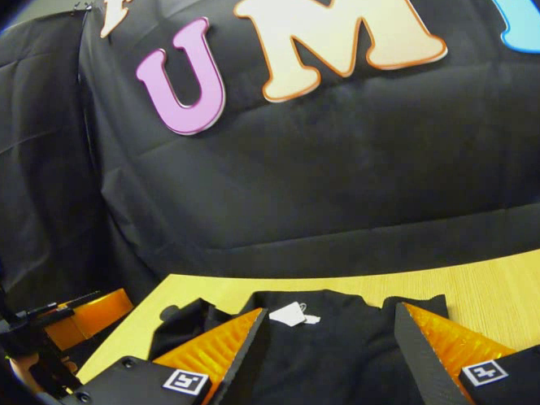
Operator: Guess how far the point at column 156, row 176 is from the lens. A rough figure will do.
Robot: 75 centimeters.
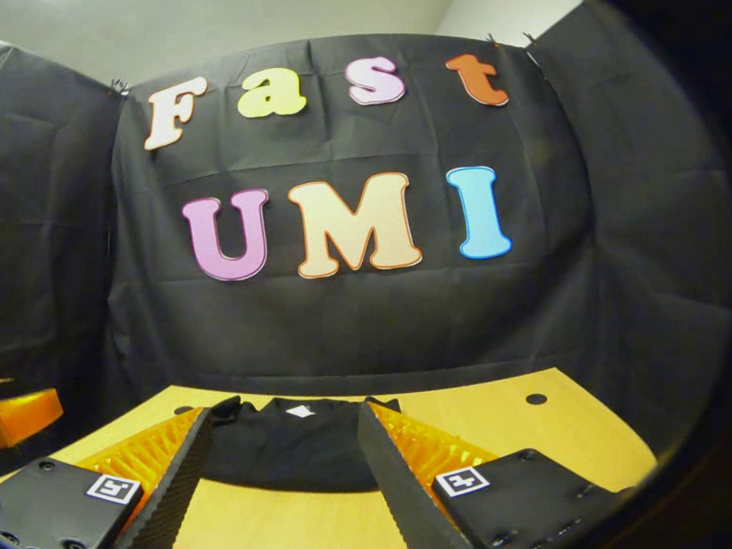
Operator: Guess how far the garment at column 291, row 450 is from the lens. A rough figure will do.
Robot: 43 centimeters.
